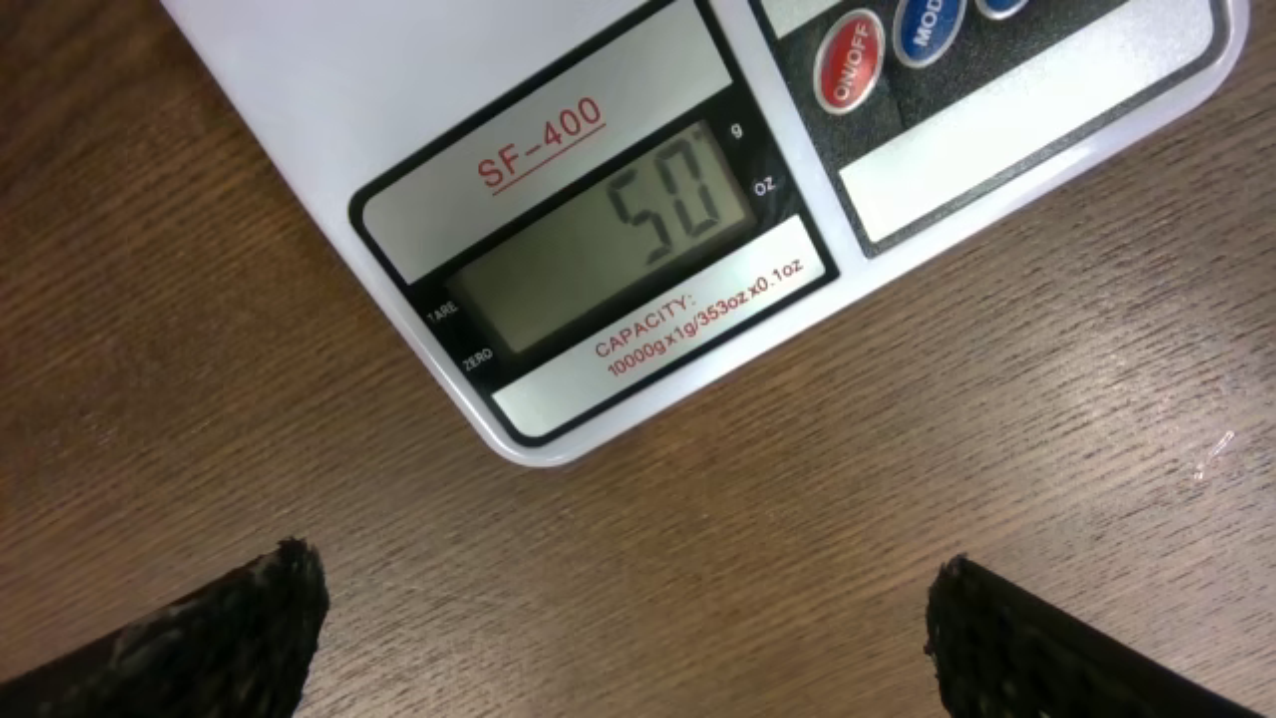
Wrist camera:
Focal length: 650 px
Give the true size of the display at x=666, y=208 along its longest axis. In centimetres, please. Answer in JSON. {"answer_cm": 5.0}
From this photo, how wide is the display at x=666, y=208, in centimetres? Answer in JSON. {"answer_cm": 1.8}
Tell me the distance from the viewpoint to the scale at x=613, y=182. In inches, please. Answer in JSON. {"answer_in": 4.3}
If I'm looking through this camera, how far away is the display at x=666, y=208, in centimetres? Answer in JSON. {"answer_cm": 11.2}
